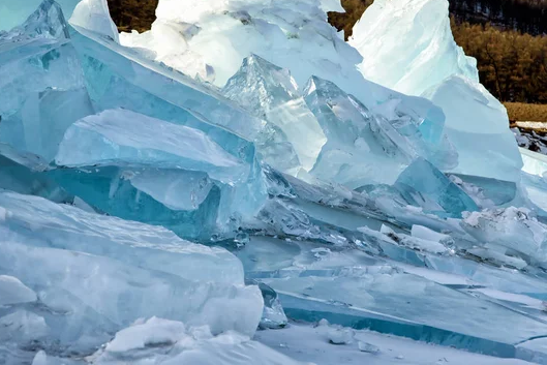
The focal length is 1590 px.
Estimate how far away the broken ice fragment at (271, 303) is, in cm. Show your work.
Endpoints: (263, 283), (264, 329)
Physical size: about 17.4 cm
Apparent size = sqrt((264 - 263)^2 + (329 - 283)^2) = 46 px
Depth = focal length * physical size / apparent size = 1590 * 17.4 / 46 = 601.4 cm
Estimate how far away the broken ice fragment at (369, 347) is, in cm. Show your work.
Endpoints: (357, 344), (379, 350)
Physical size: about 8.4 cm
Apparent size = sqrt((379 - 357)^2 + (350 - 344)^2) = 23 px
Depth = focal length * physical size / apparent size = 1590 * 8.4 / 23 = 580.7 cm
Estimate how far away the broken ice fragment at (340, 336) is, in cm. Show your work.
Endpoints: (326, 336), (354, 336)
Physical size: about 10.2 cm
Apparent size = 354 - 326 = 28 px
Depth = focal length * physical size / apparent size = 1590 * 10.2 / 28 = 579.2 cm
